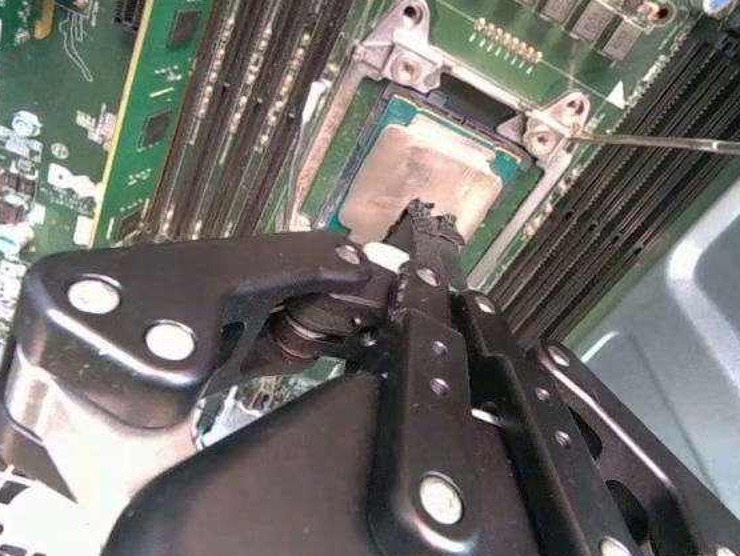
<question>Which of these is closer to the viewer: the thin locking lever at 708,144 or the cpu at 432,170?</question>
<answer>thin locking lever</answer>
